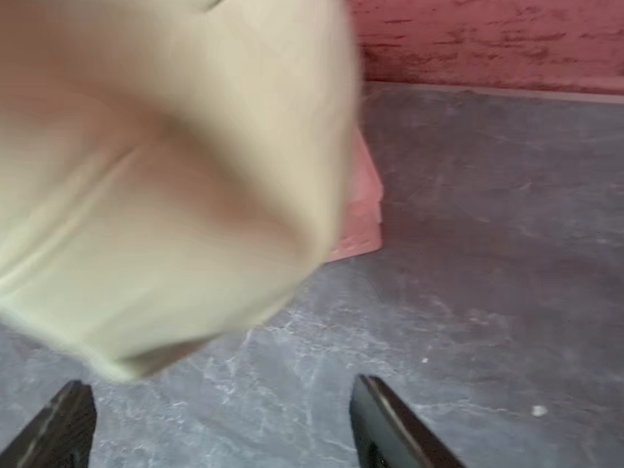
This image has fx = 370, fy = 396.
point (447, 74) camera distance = 50 cm.
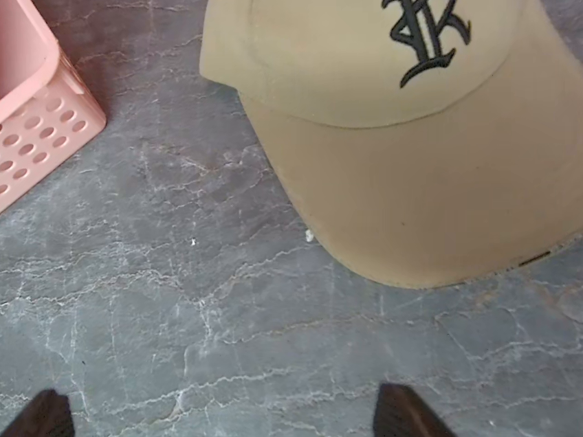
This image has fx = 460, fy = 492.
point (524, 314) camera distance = 25 cm.
